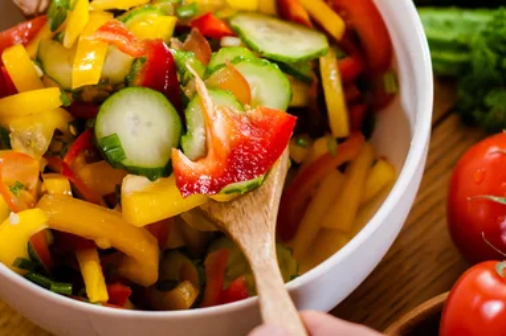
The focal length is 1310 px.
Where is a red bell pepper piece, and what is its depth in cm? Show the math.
Location: (232, 146)
Edges: (176, 180), (288, 114)
Apparent span = sqrt((288 - 176)^2 + (180 - 114)^2) = 130 px
True span: about 5.2 cm
Depth = focal length * true span / apparent span = 1310 * 5.2 / 130 = 52.4 cm
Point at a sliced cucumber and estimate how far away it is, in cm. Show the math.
Location: (278, 37)
Edges: (229, 23), (327, 50)
Apparent span = sqrt((327 - 229)^2 + (50 - 23)^2) = 102 px
True span: about 4.6 cm
Depth = focal length * true span / apparent span = 1310 * 4.6 / 102 = 59.1 cm
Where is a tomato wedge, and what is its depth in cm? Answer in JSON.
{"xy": [353, 11], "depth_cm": 61.5}
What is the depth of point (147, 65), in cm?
56.7
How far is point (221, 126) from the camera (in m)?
0.531
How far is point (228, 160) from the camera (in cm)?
52.9
